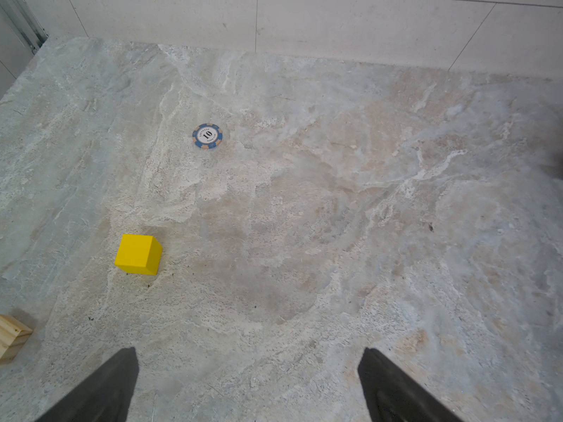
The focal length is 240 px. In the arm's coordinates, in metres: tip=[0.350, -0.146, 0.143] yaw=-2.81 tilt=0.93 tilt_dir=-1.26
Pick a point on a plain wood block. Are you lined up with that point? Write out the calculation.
Plain wood block: at (1, 339)
Going straight down, the gripper lands at: (242, 356)
Offset right in the image ~ -0.215 m
Offset up in the image ~ 0.015 m
Image right, in the arm's axes = (cos(yaw), sin(yaw)) = (cos(-2.81), sin(-2.81)) = (-0.946, -0.326)
Image up, in the arm's axes = (-sin(yaw), cos(yaw)) = (0.326, -0.946)
Move = offset right * image right + offset up * image up = -0.215 * (-0.946, -0.326) + 0.015 * (0.326, -0.946) = (0.208, 0.056) m
Target = tip + move = (0.350, -0.146) + (0.208, 0.056) = (0.558, -0.090) m
Length of the move = sqrt(0.208**2 + 0.056**2) = 0.215 m
Lined up (within 0.02 m)? 0.215 >= 0.02, so no
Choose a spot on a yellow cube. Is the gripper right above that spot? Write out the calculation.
Yellow cube: at (138, 254)
Going straight down, the gripper lands at: (242, 356)
Offset right in the image ~ -0.100 m
Offset up in the image ~ 0.082 m
Image right, in the arm's axes = (cos(yaw), sin(yaw)) = (cos(-2.81), sin(-2.81)) = (-0.946, -0.326)
Image up, in the arm's axes = (-sin(yaw), cos(yaw)) = (0.326, -0.946)
Move = offset right * image right + offset up * image up = -0.100 * (-0.946, -0.326) + 0.082 * (0.326, -0.946) = (0.121, -0.045) m
Target = tip + move = (0.350, -0.146) + (0.121, -0.045) = (0.471, -0.191) m
Length of the move = sqrt(0.121**2 + (-0.045)**2) = 0.129 m
Lined up (within 0.02 m)? 0.129 >= 0.02, so no
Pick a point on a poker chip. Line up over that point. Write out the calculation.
Poker chip: at (207, 135)
Going straight down, the gripper lands at: (242, 356)
Offset right in the image ~ -0.048 m
Offset up in the image ~ 0.247 m
Image right, in the arm's axes = (cos(yaw), sin(yaw)) = (cos(-2.81), sin(-2.81)) = (-0.946, -0.326)
Image up, in the arm's axes = (-sin(yaw), cos(yaw)) = (0.326, -0.946)
Move = offset right * image right + offset up * image up = -0.048 * (-0.946, -0.326) + 0.247 * (0.326, -0.946) = (0.126, -0.218) m
Target = tip + move = (0.350, -0.146) + (0.126, -0.218) = (0.476, -0.364) m
Length of the move = sqrt(0.126**2 + (-0.218)**2) = 0.252 m
Already lined up (within 0.02 m)? 0.252 >= 0.02, so no
